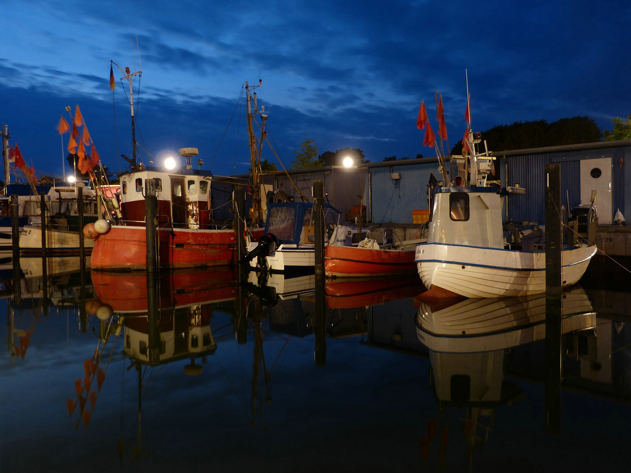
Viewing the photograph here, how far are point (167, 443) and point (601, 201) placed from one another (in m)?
18.7

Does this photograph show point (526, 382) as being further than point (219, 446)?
Yes

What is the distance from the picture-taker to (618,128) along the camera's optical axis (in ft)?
118

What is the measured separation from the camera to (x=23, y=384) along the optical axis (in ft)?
20.7

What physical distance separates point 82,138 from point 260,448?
51.6 ft

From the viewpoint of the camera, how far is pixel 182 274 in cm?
1614

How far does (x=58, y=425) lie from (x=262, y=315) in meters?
5.59

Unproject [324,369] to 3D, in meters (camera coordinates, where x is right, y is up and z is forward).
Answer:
(0.14, -1.92, 6.91)

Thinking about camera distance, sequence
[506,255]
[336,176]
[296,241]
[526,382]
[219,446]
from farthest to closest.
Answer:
1. [336,176]
2. [296,241]
3. [506,255]
4. [526,382]
5. [219,446]

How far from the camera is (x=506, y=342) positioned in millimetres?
7762

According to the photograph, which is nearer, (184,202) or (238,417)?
(238,417)

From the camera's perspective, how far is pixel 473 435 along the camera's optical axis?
4.69 meters

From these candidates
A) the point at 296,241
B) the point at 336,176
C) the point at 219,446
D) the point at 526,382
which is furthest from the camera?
the point at 336,176

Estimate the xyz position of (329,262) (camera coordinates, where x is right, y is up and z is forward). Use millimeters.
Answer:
(424, -788, 14711)

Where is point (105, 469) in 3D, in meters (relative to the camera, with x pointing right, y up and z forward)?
(-1.82, -2.03, 4.16)

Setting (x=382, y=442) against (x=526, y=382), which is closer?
(x=382, y=442)

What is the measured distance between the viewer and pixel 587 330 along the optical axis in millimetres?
8508

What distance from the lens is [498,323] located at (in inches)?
350

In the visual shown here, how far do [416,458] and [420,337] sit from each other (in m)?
4.15

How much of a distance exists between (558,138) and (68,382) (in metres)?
39.6

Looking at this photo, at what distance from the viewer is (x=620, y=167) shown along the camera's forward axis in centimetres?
1783

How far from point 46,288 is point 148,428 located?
11.4 metres

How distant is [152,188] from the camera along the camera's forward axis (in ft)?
51.5
